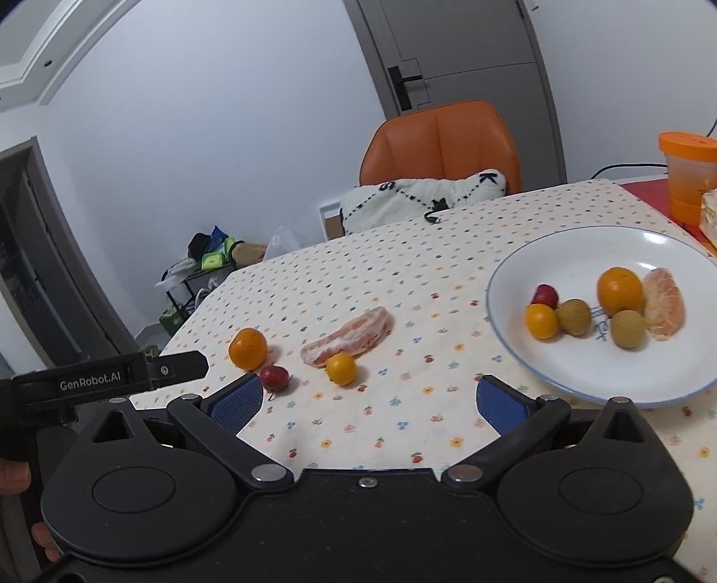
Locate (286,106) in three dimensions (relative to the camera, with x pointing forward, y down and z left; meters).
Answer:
(1.487, -0.973, 0.423)

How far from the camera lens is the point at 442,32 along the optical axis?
1.206 metres

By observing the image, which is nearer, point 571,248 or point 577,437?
point 577,437

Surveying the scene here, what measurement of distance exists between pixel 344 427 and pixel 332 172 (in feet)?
5.316

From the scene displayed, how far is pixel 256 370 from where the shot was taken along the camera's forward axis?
308 millimetres

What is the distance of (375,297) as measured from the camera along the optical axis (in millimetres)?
357

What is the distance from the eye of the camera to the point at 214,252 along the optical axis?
5.785 ft

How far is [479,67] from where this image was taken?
1278 millimetres

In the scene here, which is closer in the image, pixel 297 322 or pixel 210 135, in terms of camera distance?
pixel 297 322

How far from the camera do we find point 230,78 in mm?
1405

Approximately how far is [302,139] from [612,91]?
4.768ft

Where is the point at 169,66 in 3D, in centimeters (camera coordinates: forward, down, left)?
(134.7, -134.6, 116.2)

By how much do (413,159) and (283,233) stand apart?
916 mm

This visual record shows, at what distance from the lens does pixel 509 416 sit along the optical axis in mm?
100

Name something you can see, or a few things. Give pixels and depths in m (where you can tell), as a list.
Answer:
- white plate (583, 251): 0.257 m
- small red fruit (274, 377): 0.263 m
- small yellow-orange fruit (341, 369): 0.249 m
- orange-lidded cup (686, 175)
- peeled pomelo segment (348, 337): 0.279 m

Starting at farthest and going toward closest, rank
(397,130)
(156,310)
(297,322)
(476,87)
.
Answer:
(156,310) > (476,87) > (397,130) > (297,322)

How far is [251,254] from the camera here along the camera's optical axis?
1729 mm

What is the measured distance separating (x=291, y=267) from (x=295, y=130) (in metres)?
1.340
